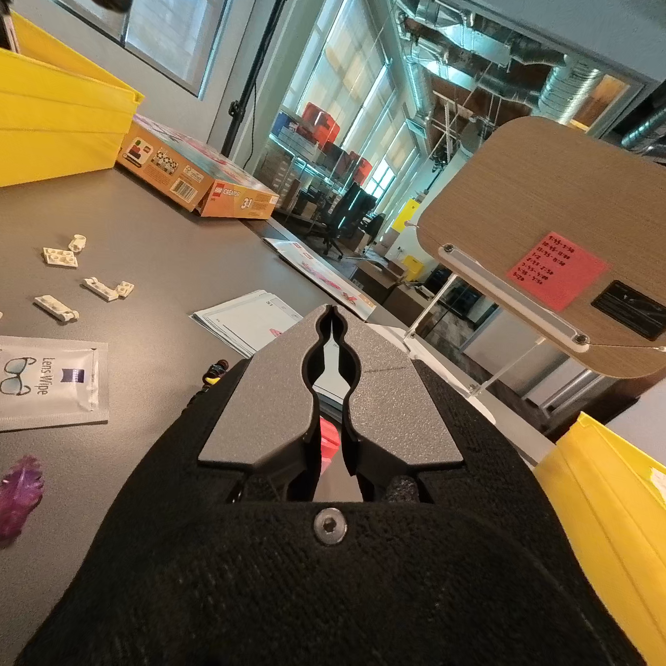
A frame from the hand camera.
Q1. Estimate, in the real 3D scene, the distance from the point at (113, 112) to the point at (171, 408). Tell me briefly.
A1. They're about 0.36 metres apart.

Q2. Could you work out the distance between the point at (455, 90) and the point at (353, 195)? Tell me briefly.
A2. Roughly 2.73 metres in a straight line.

Q3. Can you tell how far the point at (430, 89) is from the camera? Tell me briefly.
A3. Roughly 4.68 metres.

Q4. Can you tell how far the point at (455, 90) is from the camera? Tell me briefly.
A4. Approximately 4.43 metres.

Q5. What is the distance between the camera and the point at (171, 408)? Tell me briefly.
A5. Looks like 0.17 metres.

Q6. I need the actual distance from the point at (595, 87) to the point at (581, 103), not the on-screen one. Tell me briefly.
A6. 0.32 metres or so.

Q7. From the camera's point of view, which is nearer: the point at (113, 112) or the point at (353, 195)? Tell me briefly.
A7. The point at (113, 112) sits closer.

